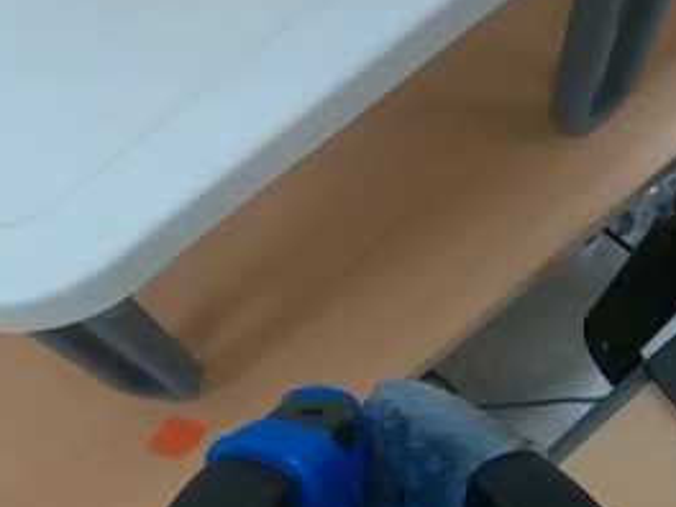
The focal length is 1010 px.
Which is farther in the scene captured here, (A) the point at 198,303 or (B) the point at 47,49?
(A) the point at 198,303

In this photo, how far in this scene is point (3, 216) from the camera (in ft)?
0.909

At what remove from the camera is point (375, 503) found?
12.5cm

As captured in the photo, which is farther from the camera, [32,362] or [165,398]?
[32,362]

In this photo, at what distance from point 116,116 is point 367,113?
249 millimetres

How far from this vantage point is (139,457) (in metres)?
0.484

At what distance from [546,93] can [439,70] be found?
0.054m

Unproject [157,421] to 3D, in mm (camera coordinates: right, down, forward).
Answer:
(-89, 83, 488)

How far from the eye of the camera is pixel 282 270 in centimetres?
50.2

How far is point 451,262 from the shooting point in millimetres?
495

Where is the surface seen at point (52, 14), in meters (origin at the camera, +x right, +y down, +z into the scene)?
(-0.082, -0.068, 0.295)

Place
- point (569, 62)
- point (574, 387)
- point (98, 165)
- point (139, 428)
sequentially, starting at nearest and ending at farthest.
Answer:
point (98, 165) < point (569, 62) < point (139, 428) < point (574, 387)

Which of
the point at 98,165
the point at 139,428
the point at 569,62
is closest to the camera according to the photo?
the point at 98,165

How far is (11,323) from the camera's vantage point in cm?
28.3

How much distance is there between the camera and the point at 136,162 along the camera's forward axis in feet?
0.921

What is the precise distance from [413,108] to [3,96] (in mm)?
267

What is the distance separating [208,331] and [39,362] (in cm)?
9.0

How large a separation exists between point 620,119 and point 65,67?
1.003 ft

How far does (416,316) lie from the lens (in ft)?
1.603

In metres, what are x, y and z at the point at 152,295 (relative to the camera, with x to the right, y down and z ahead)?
(-0.093, 0.021, 0.501)

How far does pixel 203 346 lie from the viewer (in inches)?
19.44

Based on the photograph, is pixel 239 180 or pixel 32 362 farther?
pixel 32 362

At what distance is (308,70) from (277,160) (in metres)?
0.026
